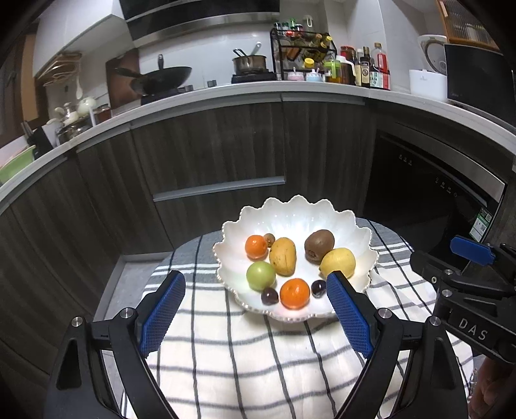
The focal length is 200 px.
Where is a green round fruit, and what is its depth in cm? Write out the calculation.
Location: (260, 275)
Edges: (248, 282), (273, 268)
Size in pixels = √((273 - 248)² + (282 - 268)²) = 29 px
Real size ≈ 4.6 cm
Depth = focal length × real size / size in pixels = 200 × 4.6 / 29 = 31.7 cm
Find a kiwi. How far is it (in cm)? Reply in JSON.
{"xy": [319, 242], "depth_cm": 33.2}
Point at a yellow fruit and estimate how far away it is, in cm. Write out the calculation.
Location: (282, 255)
Edges: (269, 256), (296, 256)
Size in pixels = 296 - 269 = 27 px
Real size ≈ 4.8 cm
Depth = focal length × real size / size in pixels = 200 × 4.8 / 27 = 35.6 cm
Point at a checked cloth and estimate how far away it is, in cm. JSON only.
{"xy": [224, 361], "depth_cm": 23.0}
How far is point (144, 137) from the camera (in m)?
0.638
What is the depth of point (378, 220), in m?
0.778
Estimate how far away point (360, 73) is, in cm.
68.0
